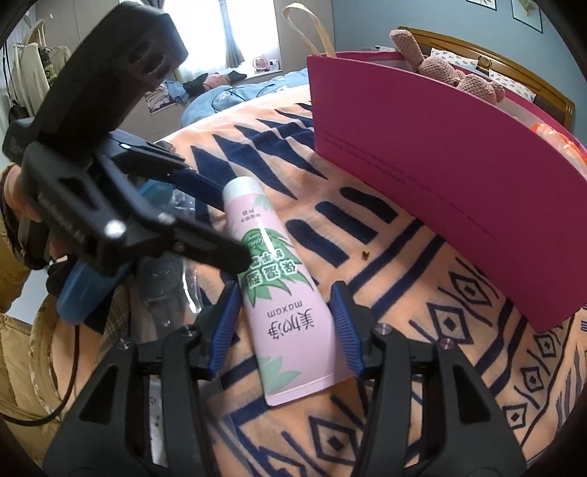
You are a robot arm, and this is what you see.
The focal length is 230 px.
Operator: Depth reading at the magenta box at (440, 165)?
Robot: around 116 mm
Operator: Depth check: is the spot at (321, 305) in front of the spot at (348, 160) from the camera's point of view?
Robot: yep
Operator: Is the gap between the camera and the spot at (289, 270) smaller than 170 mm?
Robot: yep
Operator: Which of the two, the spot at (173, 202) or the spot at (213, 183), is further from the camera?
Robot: the spot at (173, 202)
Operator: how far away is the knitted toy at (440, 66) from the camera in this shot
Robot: around 171 mm
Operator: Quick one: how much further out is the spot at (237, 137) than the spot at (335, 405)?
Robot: around 201 mm
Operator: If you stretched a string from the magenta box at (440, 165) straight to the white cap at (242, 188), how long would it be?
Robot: around 137 mm
